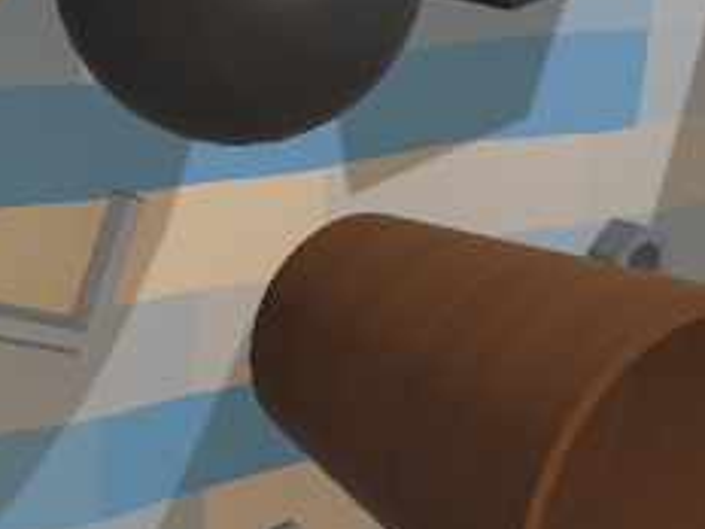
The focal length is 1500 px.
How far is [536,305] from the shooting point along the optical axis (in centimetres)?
23.9

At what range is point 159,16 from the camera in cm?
20.2

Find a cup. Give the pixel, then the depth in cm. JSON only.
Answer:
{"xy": [490, 408], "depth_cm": 23.0}

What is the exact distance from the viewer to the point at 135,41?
0.205m

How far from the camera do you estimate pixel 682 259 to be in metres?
0.361

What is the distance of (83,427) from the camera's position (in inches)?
10.56
